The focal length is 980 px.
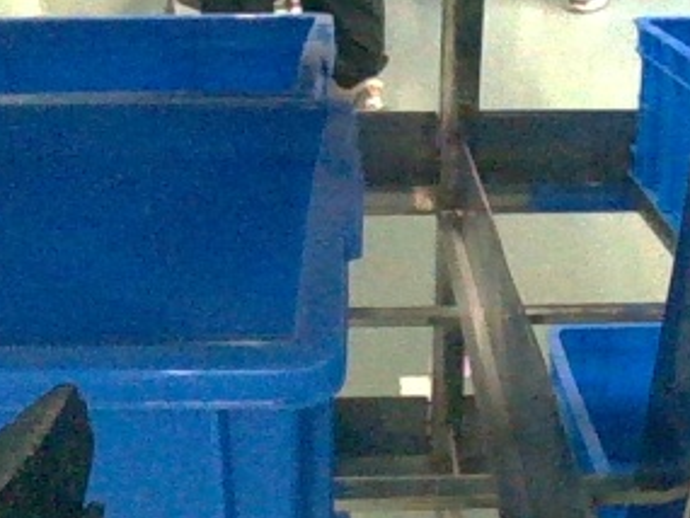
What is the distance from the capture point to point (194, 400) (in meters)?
0.31

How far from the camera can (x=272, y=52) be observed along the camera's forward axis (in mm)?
940

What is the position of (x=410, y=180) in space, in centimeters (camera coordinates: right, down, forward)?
(7.0, -8.4, 102.8)

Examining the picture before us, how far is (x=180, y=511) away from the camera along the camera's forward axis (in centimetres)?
35.9

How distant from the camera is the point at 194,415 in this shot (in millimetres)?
334

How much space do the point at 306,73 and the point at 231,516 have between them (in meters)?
0.44

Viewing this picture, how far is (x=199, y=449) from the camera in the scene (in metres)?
0.34

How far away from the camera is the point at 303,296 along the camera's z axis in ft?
1.18

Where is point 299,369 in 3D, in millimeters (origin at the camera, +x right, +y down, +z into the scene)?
(-14, 34, 311)

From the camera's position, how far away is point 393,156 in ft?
3.38

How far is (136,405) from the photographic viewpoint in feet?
1.02

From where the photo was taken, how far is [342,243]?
415 millimetres

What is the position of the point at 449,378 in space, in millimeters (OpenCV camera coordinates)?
(127, 143, 1190)
